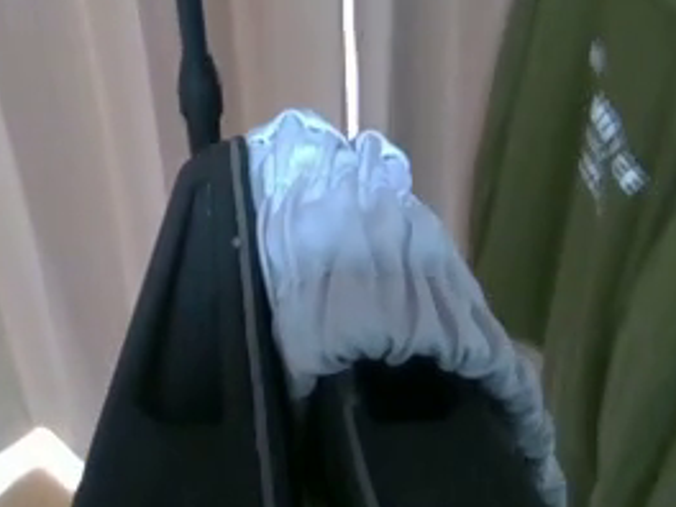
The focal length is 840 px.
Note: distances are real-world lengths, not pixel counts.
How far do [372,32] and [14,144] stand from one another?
0.424 metres

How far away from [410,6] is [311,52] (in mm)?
113

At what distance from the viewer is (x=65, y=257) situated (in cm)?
105.2

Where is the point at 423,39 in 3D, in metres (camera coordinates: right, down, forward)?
(0.084, -0.224, 0.884)

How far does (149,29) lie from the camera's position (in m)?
0.852

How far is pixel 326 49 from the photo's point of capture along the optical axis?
0.884m

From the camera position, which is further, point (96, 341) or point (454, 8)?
point (96, 341)

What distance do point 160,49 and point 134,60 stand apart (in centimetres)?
3.0

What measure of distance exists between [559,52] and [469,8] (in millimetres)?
196

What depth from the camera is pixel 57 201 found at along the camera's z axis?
0.998m

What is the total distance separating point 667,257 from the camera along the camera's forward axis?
1.927 feet

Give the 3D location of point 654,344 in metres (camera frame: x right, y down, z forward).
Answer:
(0.206, 0.059, 0.606)

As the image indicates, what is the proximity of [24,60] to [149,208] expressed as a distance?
235 millimetres

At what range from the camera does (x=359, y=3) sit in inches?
33.30

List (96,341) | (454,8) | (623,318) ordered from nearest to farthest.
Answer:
1. (623,318)
2. (454,8)
3. (96,341)

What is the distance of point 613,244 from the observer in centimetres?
66.3

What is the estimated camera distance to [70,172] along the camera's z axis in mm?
981

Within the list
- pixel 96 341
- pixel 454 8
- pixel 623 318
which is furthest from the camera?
pixel 96 341

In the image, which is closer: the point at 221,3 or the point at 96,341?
the point at 221,3

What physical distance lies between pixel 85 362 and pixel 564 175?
73.8 cm

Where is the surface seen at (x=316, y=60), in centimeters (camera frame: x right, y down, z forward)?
(-2.7, -20.9, 89.6)

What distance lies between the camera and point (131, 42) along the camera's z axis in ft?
2.823
